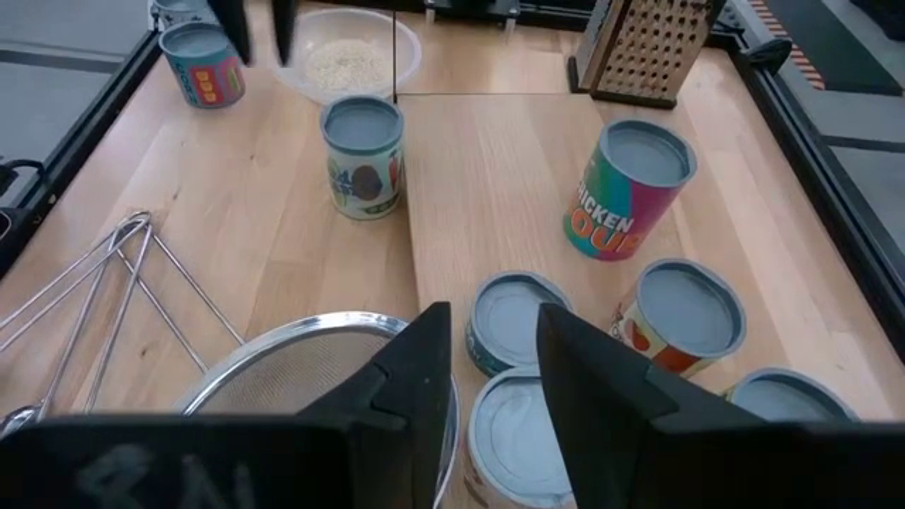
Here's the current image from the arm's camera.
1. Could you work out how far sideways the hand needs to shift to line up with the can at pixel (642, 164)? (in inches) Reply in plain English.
The lateral offset of the can at pixel (642, 164) from the gripper fingertips is 4.6 in right.
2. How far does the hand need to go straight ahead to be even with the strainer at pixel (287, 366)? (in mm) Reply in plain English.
Along the gripper's pointing direction, the strainer at pixel (287, 366) lies ahead of the fingertips by 163 mm.
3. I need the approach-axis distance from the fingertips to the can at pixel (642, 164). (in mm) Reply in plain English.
The remaining forward travel before the fingers are even with the can at pixel (642, 164) is 214 mm.
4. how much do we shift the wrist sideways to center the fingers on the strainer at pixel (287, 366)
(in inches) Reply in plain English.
Compared with the fingertips, the strainer at pixel (287, 366) sits off to the side by 4.7 in left.
